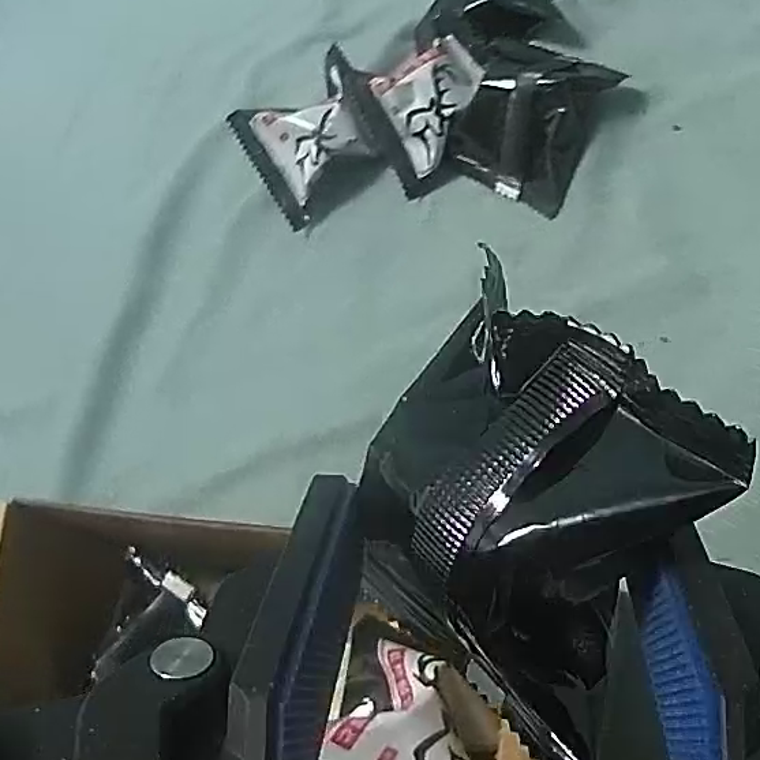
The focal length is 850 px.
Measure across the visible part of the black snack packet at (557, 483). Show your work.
Real size ≈ 4.7 cm
Edge pixels: (457, 650), (634, 355)
Size in the image = √((634 - 457)² + (650 - 355)²) = 344 px
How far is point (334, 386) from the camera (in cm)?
29.5
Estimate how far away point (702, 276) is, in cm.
26.2
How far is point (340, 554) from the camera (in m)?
0.097
